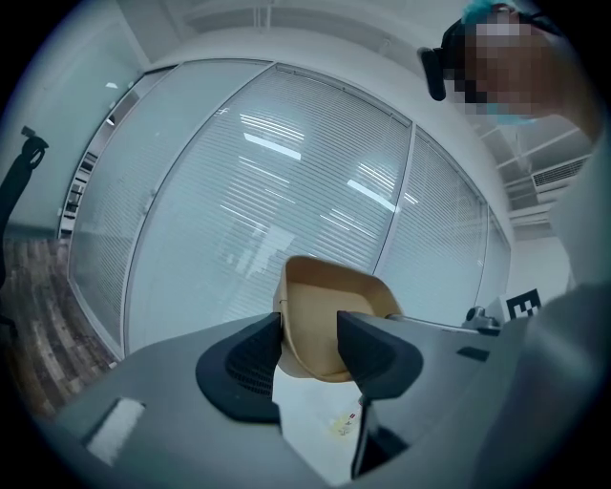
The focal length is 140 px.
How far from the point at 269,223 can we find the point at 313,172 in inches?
11.98

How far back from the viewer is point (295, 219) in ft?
1.933

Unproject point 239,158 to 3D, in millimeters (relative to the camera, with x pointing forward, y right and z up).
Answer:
(559, -306, 388)

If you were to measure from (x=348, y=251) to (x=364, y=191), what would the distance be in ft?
0.982

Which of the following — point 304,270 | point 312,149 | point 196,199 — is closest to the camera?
point 304,270

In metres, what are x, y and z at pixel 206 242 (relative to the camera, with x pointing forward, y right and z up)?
(0.524, -0.413, 0.007)

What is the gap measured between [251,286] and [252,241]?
0.598ft

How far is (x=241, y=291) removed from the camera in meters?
0.539

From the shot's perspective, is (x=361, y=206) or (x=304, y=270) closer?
(x=304, y=270)

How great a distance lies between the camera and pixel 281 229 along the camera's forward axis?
0.579m

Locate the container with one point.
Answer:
[329,320]

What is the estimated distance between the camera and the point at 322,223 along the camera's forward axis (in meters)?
0.605

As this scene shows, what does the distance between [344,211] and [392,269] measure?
364 millimetres

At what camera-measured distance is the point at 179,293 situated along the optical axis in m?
0.488

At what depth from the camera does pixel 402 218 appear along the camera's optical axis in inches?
25.44

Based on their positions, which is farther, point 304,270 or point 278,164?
point 278,164

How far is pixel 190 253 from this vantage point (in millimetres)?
508

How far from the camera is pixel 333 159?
626 millimetres
